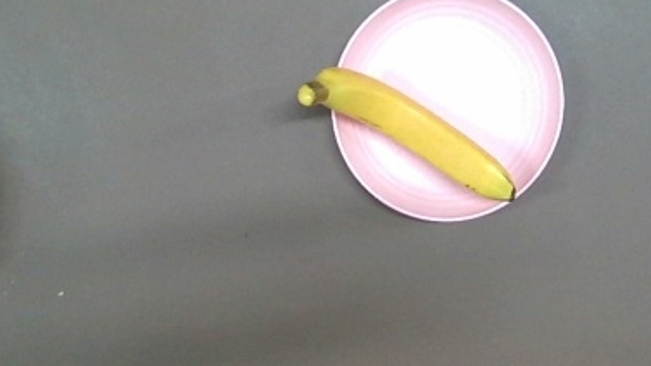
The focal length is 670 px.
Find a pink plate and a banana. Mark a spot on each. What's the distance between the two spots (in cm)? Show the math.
Pink plate: pixel (455, 47), depth ≈ 56.6 cm
Banana: pixel (351, 92), depth ≈ 52.5 cm
Difference across the image ≈ 9.7 cm
Depth difference = 56.6 - 52.5 = 4.1 cm
Distance = √(difference across the image² + depth difference²) = √(9.7² + 4.1²) = 10.5 cm
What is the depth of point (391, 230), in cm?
61.6
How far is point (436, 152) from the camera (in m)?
0.555
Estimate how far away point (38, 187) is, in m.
0.612
